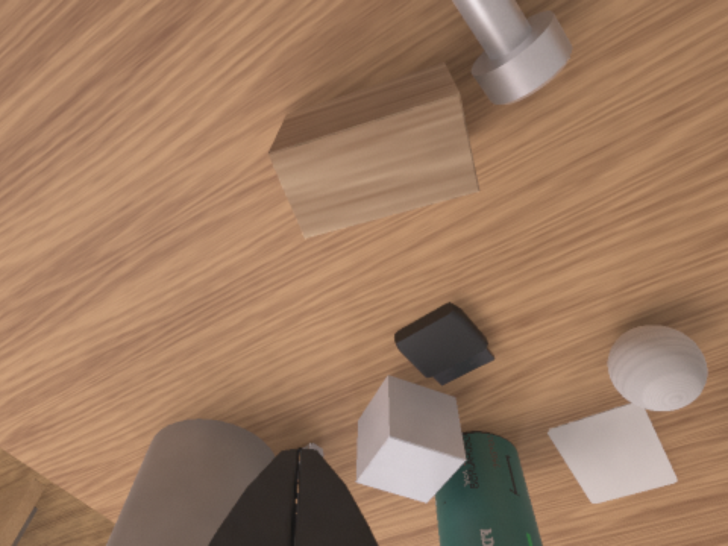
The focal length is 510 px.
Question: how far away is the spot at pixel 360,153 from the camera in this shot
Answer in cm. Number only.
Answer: 16.8

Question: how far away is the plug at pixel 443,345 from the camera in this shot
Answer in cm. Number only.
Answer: 25.9

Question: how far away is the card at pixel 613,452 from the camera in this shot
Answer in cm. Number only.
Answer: 31.7

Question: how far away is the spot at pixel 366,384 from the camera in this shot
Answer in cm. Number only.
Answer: 29.0

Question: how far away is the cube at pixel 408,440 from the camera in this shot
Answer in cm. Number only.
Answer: 25.3

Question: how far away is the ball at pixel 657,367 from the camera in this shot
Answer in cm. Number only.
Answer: 23.2

